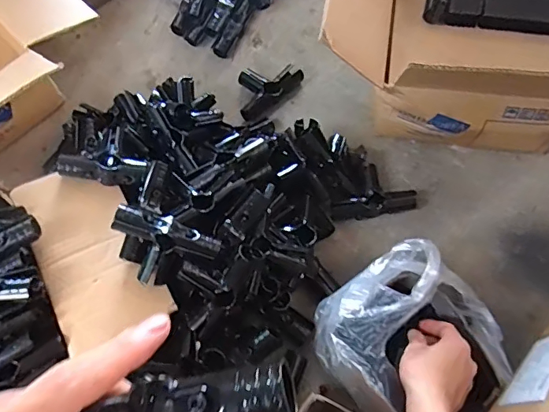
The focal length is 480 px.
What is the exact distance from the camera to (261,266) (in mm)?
601

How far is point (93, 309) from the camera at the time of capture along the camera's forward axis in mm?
578

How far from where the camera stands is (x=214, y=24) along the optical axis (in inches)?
35.92

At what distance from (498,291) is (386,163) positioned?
0.27 meters

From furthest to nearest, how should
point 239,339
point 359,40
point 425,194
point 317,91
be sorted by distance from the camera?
point 317,91 > point 425,194 > point 359,40 > point 239,339

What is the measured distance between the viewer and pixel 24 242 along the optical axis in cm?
57.4

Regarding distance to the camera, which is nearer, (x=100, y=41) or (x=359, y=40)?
(x=359, y=40)

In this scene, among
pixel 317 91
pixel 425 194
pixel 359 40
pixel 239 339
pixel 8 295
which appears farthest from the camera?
pixel 317 91

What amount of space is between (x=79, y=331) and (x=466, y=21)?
774 millimetres

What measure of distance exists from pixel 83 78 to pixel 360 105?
521 millimetres

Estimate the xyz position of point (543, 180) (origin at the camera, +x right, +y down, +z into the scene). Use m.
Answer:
(0.448, -0.042, 0.817)

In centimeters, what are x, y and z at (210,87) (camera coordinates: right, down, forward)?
(-11.9, -22.0, 87.9)

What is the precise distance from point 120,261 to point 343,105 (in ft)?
1.58

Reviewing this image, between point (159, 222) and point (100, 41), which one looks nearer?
point (159, 222)

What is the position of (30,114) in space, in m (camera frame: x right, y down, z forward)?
(-0.430, -0.161, 0.818)

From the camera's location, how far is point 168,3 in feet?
3.16

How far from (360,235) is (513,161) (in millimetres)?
302

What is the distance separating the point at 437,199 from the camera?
0.78 m

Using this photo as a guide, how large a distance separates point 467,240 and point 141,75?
0.65 meters

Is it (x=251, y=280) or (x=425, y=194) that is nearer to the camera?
(x=251, y=280)

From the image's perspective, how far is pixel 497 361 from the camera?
1.992 feet

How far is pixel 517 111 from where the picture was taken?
0.72 m

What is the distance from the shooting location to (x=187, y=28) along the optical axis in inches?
36.26
